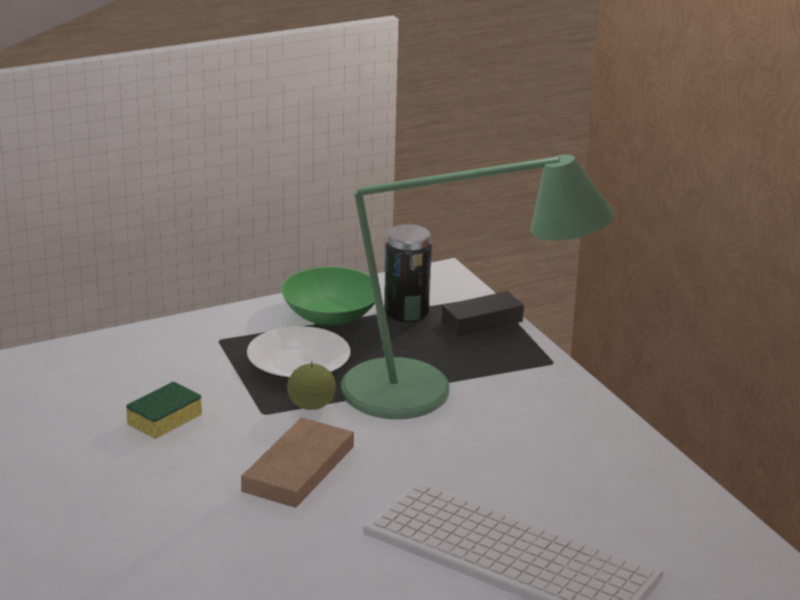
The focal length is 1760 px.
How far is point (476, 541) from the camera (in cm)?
220.5
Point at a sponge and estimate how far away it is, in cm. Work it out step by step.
Pixel: (164, 409)
Edges: (131, 426), (197, 393)
Apparent size = sqrt((197 - 131)^2 + (426 - 393)^2) = 74 px
Actual size ≈ 10.3 cm
Distance = focal length * actual size / apparent size = 1760 * 10.3 / 74 = 245.0 cm
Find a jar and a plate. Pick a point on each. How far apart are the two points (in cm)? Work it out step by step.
Jar: pixel (407, 273), depth ≈ 270.3 cm
Plate: pixel (297, 349), depth ≈ 265.4 cm
Offset across the image ≈ 20.2 cm
Depth offset = 270.3 - 265.4 = 4.9 cm
Straight-line distance = sqrt(offset across the image^2 + depth offset^2) = sqrt(20.2^2 + 4.9^2) = 20.8 cm
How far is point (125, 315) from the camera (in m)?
3.01
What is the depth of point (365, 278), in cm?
278.9
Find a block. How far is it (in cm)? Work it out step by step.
Pixel: (482, 313)
Edges: (442, 322), (523, 304)
Apparent size = sqrt((523 - 442)^2 + (322 - 304)^2) = 83 px
Actual size ≈ 13.0 cm
Distance = focal length * actual size / apparent size = 1760 * 13.0 / 83 = 275.7 cm
